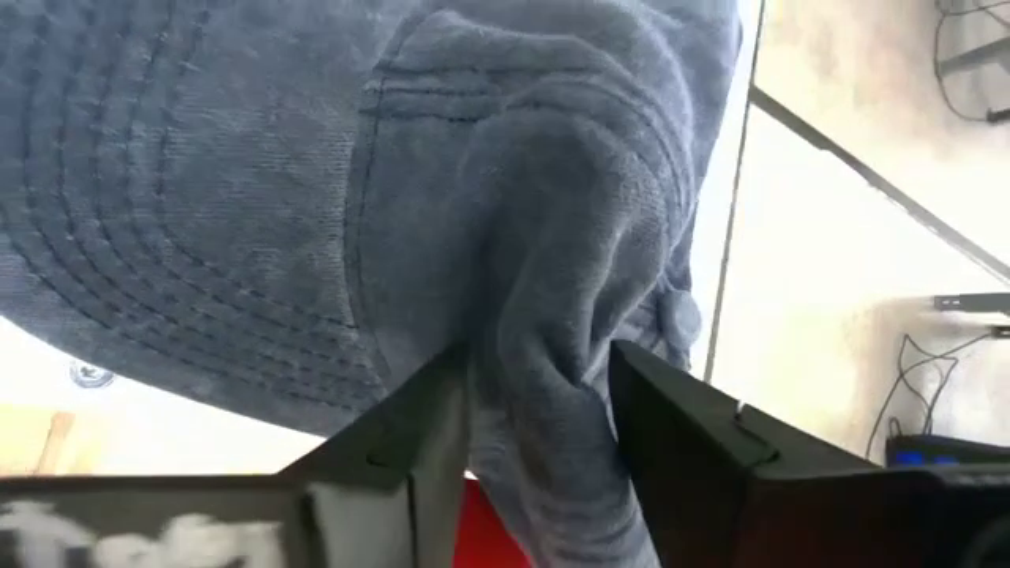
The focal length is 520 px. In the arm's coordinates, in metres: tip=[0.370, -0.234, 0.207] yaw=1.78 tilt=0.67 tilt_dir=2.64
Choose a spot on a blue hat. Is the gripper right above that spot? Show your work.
Blue hat: at (521, 237)
Spot straight below the gripper: (551, 366)
Error right in the image ≈ -0.015 m
Error up in the image ≈ 0.024 m
Image right, in the arm's axes = (cos(yaw), sin(yaw)) = (cos(1.78), sin(1.78)) = (-0.208, 0.978)
Image up, in the arm's axes = (-sin(yaw), cos(yaw)) = (-0.978, -0.208)
Move = error right * image right + error up * image up = -0.015 * (-0.208, 0.978) + 0.024 * (-0.978, -0.208) = (-0.020, -0.020) m
Target = tip + move = (0.370, -0.234) + (-0.020, -0.020) = (0.350, -0.254) m
Length of the move = sqrt((-0.020)^2 + (-0.020)^2) = 0.028 m
Lined up (within 0.02 m)? 0.028 >= 0.02, so no
